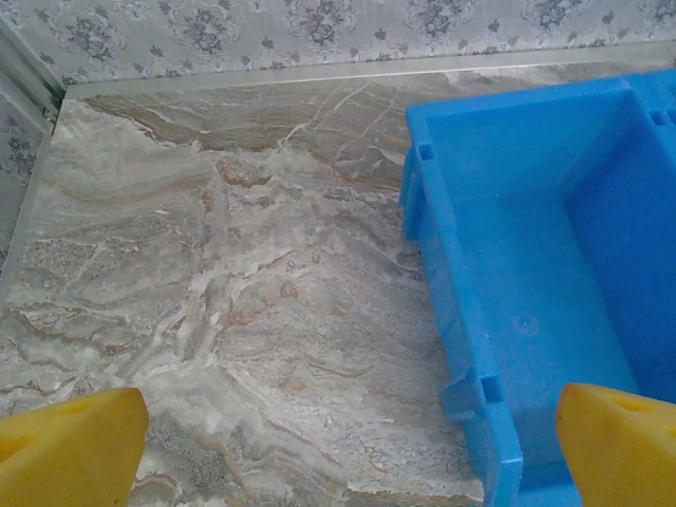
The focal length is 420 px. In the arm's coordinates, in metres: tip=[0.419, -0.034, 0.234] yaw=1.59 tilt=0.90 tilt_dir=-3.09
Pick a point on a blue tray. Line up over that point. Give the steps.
Blue tray: at (539, 192)
Spot straight below the gripper: (359, 442)
Gap right in the image ≈ 0.156 m
Gap up in the image ≈ 0.193 m
Image right, in the arm's axes = (cos(yaw), sin(yaw)) = (cos(1.59), sin(1.59)) = (-0.019, 1.000)
Image up, in the arm's axes = (-sin(yaw), cos(yaw)) = (-1.000, -0.019)
Move = gap right * image right + gap up * image up = 0.156 * (-0.019, 1.000) + 0.193 * (-1.000, -0.019) = (-0.196, 0.152) m
Goal = tip + move = (0.419, -0.034) + (-0.196, 0.152) = (0.223, 0.118) m
Length of the move = sqrt((-0.196)^2 + 0.152^2) = 0.248 m
Lined up already (within 0.02 m)? 0.248 >= 0.02, so no
